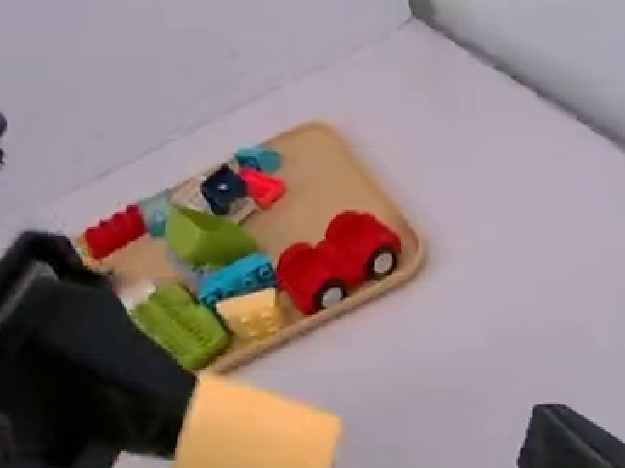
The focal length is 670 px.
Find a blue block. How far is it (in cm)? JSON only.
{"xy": [235, 278], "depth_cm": 53.1}
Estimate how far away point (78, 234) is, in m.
0.74
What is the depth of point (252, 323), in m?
0.50
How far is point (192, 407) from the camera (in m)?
0.15
